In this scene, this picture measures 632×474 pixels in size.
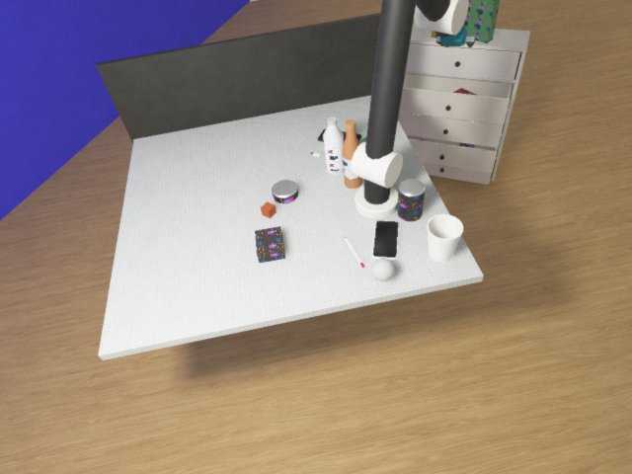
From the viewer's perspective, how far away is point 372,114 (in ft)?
3.869

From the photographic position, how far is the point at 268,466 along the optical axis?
1.791m

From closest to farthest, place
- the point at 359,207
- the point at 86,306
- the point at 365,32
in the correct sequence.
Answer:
the point at 359,207 < the point at 365,32 < the point at 86,306

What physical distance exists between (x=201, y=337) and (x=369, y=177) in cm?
62.2

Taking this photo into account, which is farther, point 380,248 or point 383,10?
point 380,248

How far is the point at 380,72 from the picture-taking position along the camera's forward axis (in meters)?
1.109

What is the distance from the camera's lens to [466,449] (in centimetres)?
176.2

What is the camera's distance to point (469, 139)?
2462 millimetres

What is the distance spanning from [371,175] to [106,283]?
6.118 feet

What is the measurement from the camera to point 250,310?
1188 millimetres

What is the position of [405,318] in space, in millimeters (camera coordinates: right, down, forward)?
(428, 390, 2179)

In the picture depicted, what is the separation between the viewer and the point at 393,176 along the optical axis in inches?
50.42

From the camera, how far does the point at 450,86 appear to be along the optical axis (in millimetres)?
2463

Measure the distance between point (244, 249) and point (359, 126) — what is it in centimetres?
68.3

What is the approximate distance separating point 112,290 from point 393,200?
33.47 inches

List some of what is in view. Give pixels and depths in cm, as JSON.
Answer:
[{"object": "can", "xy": [284, 192], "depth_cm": 143.6}, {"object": "phone", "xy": [385, 240], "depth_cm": 129.4}, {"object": "box", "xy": [270, 244], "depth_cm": 128.7}]

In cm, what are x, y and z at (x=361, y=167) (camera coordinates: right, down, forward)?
(12.8, -19.4, 126.7)

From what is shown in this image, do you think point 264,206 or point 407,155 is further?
point 407,155
